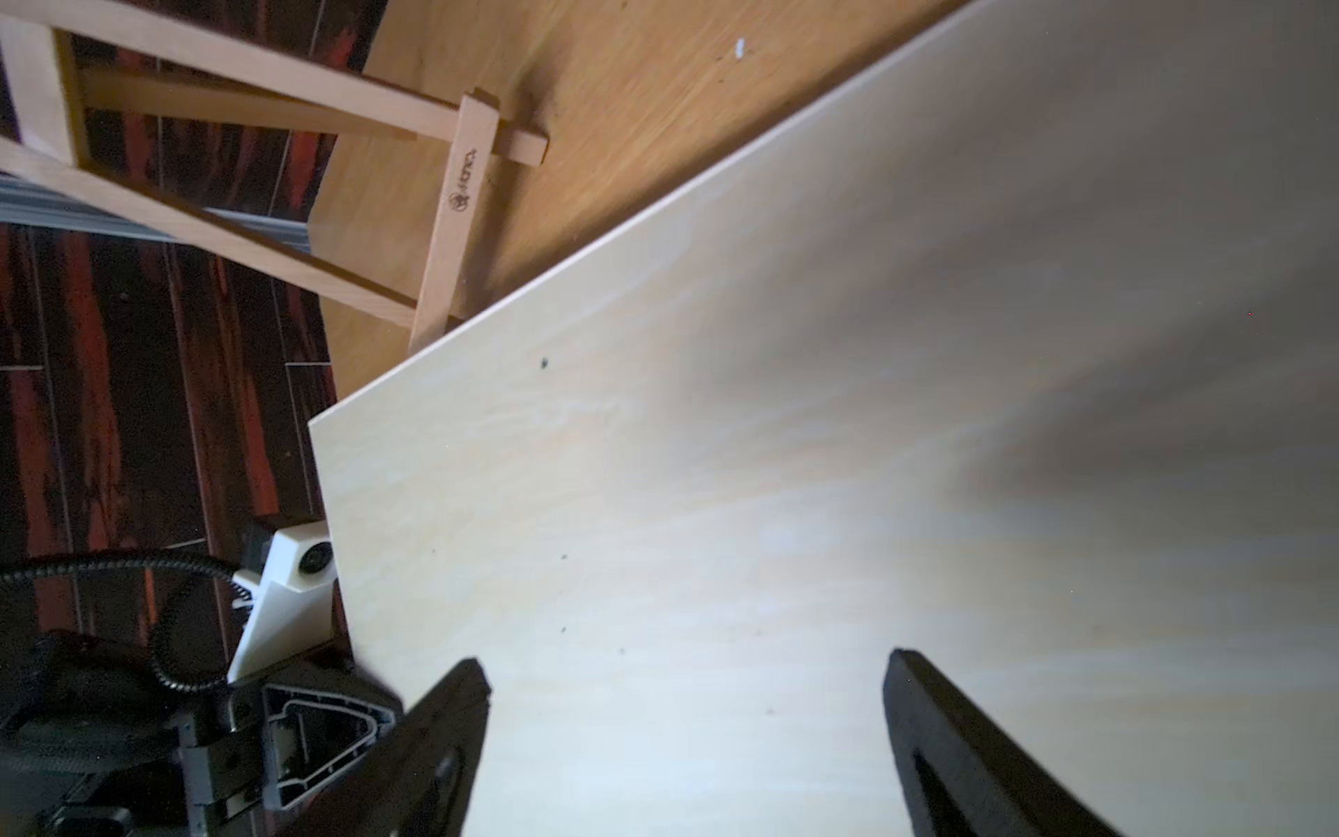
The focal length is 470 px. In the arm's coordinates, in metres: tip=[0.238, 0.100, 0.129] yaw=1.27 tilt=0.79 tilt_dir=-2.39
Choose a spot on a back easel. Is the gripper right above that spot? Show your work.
Back easel: at (328, 97)
Where the gripper would land: (830, 566)
Gap right in the image ≈ -0.273 m
Gap up in the image ≈ 0.197 m
Image right, in the arm's axes = (cos(yaw), sin(yaw)) = (cos(1.27), sin(1.27)) = (0.296, 0.955)
Image up, in the arm's axes = (-sin(yaw), cos(yaw)) = (-0.955, 0.296)
Move = gap right × image right + gap up × image up = -0.273 × (0.296, 0.955) + 0.197 × (-0.955, 0.296) = (-0.269, -0.202) m
New position = tip + move = (0.238, 0.100) + (-0.269, -0.202) = (-0.031, -0.102) m
Distance to move = √((-0.269)² + (-0.202)²) = 0.336 m
Lined up (within 0.02 m)? 0.336 ≥ 0.02, so no
